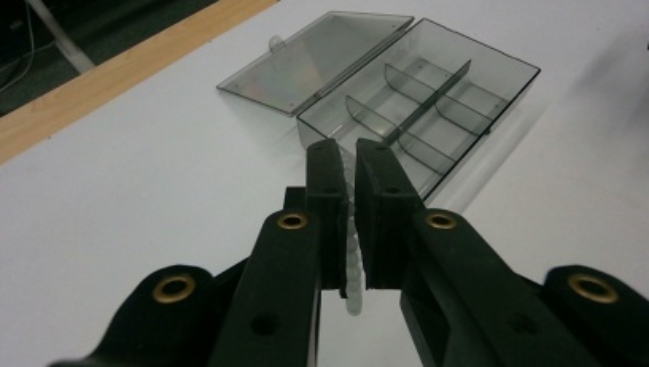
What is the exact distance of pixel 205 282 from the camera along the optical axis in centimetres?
6.4

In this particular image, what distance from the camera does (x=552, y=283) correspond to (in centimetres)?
6.3

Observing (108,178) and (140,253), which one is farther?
(108,178)

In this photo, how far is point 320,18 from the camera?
432 millimetres

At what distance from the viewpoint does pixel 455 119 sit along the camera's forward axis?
324 mm

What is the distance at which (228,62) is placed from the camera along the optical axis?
1.291ft

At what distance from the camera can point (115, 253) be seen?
0.27 meters

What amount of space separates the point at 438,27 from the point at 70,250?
38.6 cm

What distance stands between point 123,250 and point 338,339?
18.2cm

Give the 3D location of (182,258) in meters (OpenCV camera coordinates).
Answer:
(-0.111, 0.058, 0.267)

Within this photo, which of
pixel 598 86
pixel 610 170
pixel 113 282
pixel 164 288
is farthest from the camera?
pixel 598 86

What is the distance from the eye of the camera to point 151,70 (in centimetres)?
41.8

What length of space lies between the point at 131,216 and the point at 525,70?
0.37 m

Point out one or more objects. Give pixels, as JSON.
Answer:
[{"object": "translucent white beaded ring", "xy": [350, 256]}]

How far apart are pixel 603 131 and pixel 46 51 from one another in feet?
6.69

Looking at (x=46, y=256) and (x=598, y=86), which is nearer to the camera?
(x=46, y=256)

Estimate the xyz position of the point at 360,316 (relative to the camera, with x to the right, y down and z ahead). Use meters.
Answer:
(0.025, 0.093, 0.240)

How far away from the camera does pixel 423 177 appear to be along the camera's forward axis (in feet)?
0.97
